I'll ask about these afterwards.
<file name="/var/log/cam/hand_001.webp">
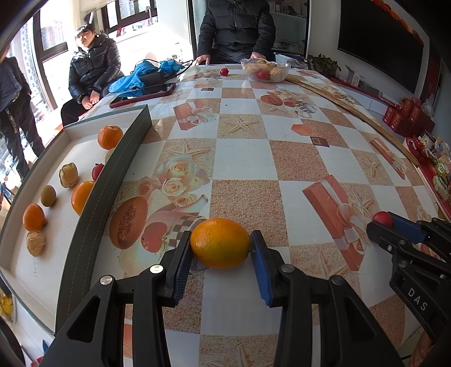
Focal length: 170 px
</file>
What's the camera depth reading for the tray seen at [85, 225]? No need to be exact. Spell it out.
ten centimetres
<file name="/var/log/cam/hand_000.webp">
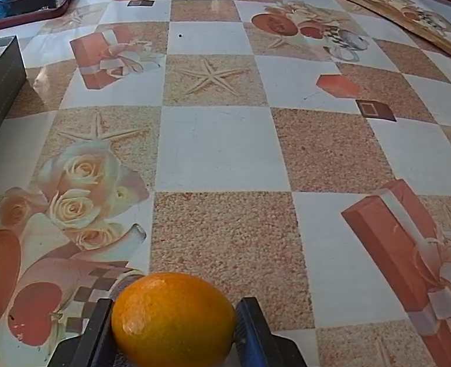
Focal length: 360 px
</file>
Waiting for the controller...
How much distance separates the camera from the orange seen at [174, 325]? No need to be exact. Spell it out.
nine centimetres
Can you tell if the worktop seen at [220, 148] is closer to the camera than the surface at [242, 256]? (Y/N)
N
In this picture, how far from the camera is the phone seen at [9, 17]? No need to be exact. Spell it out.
thirty centimetres
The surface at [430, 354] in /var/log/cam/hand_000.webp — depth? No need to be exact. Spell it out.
twelve centimetres
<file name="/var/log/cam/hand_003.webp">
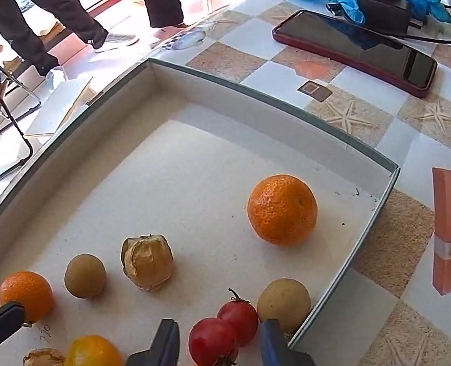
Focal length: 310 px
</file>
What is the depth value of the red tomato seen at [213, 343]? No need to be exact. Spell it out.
eleven centimetres
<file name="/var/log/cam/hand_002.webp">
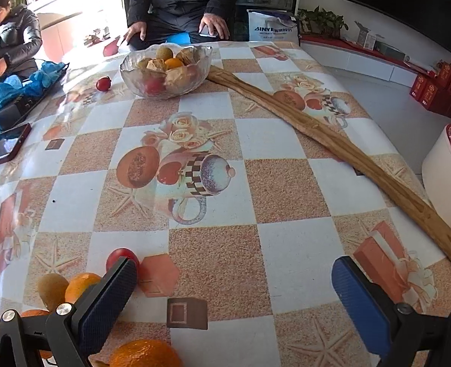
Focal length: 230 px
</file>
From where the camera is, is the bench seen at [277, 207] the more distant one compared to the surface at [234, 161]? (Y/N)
N
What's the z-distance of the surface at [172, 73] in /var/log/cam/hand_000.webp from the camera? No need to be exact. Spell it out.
twenty-three centimetres
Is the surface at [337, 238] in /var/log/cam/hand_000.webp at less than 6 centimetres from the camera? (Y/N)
N
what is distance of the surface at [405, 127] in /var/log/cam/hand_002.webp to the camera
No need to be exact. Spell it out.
one hundred twenty-six centimetres
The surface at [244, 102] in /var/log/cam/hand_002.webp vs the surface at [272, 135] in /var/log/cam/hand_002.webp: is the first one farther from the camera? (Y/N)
Y
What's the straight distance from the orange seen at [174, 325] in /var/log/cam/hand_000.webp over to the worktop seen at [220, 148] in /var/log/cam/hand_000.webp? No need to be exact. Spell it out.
eleven centimetres
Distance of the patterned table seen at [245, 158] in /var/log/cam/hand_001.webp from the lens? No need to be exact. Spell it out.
eighteen centimetres
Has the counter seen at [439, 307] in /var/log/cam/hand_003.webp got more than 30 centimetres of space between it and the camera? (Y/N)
N
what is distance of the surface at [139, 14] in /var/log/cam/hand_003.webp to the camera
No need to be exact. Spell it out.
one hundred fifty-four centimetres
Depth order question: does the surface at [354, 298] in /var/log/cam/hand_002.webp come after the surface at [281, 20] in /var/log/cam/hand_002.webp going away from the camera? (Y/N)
N
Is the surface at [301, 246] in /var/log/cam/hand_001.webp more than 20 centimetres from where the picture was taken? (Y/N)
N
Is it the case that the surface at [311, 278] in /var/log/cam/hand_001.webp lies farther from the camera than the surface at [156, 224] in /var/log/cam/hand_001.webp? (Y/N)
N
